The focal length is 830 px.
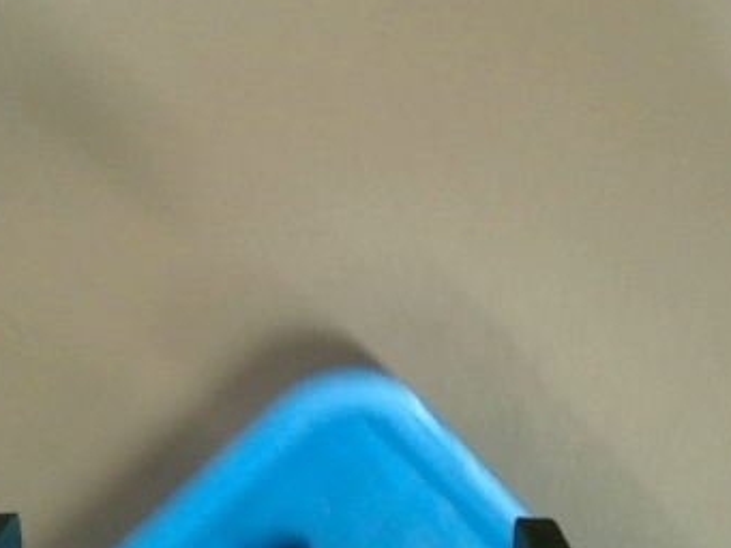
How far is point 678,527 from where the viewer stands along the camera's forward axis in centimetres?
38.1

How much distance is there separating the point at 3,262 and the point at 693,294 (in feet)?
0.915

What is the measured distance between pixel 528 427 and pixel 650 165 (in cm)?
11.9

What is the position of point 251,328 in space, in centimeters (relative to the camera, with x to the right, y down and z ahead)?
(-4.5, 2.1, 32.4)

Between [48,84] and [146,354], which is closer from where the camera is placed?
[48,84]

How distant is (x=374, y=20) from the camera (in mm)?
310

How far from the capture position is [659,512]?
37.7 centimetres

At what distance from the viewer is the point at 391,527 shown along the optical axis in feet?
1.148

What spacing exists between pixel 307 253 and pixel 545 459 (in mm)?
137

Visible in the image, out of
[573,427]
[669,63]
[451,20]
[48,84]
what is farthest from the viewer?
[573,427]

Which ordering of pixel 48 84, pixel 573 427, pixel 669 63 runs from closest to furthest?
pixel 48 84
pixel 669 63
pixel 573 427

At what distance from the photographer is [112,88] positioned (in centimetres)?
29.6

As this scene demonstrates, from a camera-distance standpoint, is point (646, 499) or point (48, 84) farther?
point (646, 499)

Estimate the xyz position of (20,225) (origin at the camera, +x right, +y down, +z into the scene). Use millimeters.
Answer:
(-128, -18, 299)

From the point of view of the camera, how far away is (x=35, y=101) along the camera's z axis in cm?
29.1

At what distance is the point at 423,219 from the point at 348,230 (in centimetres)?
3.0

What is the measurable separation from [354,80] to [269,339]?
106 mm

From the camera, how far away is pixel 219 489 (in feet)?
0.987

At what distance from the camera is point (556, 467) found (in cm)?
36.3

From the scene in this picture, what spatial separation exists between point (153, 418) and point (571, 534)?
0.617 feet

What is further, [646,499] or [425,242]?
[646,499]

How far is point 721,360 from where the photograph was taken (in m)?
0.368

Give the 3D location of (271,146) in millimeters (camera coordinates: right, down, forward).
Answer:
(-36, -48, 311)
